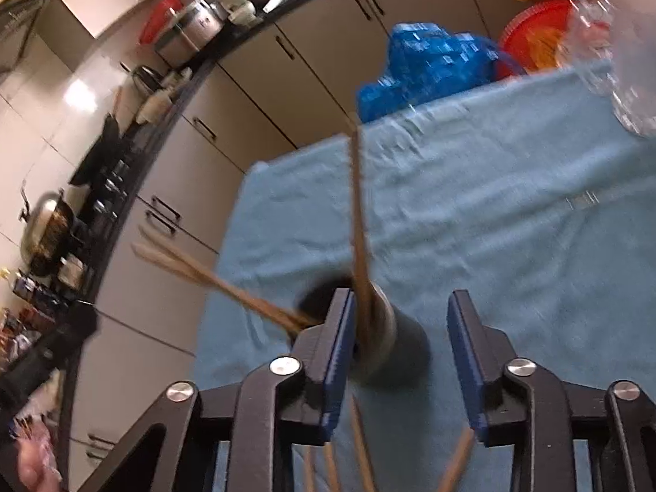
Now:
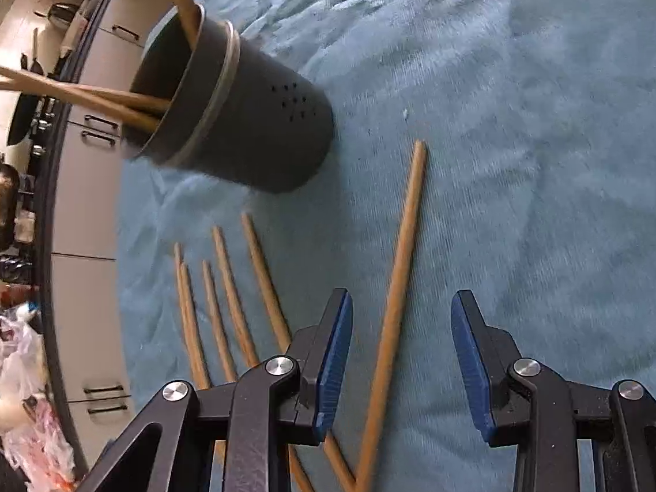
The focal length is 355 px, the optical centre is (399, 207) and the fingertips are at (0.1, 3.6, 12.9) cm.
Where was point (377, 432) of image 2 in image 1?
out of view
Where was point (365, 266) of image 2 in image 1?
[436, 450]
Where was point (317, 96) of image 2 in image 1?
[421, 335]
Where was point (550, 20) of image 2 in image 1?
[582, 314]
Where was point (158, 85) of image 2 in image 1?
[308, 304]
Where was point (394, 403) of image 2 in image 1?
out of view
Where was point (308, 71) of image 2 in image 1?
[413, 310]
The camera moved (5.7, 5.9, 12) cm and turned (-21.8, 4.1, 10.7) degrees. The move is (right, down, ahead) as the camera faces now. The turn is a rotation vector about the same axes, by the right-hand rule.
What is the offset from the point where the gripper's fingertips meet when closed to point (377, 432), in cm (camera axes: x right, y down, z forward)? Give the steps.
Match in image 1: out of view, so can't triangulate
Depth by eye ~ 15.6 cm
Right of the camera ~ -1.1 cm
Down from the camera ~ 11.6 cm
Offset = (right, down, depth) - fingertips = (-1.1, 11.6, 15.6) - (0.1, 3.6, 12.9) = (-1.2, 8.0, 2.7) cm
Between the fingers? no
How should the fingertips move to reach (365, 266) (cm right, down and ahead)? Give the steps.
Match in image 1: (436, 450)
Lens distortion: too large to triangulate
Depth by eye ~ 18.1 cm
Right of the camera = (x - centre x) * depth / focal length = (365 - 399) * 18.1 / 355 = -1.7 cm
Down from the camera = (y - centre y) * depth / focal length = (266 - 207) * 18.1 / 355 = 3.0 cm
Offset = (right, down, depth) - fingertips = (-1.7, 3.0, 18.1) - (0.1, 3.6, 12.9) = (-1.8, -0.6, 5.2) cm
Between the fingers? no
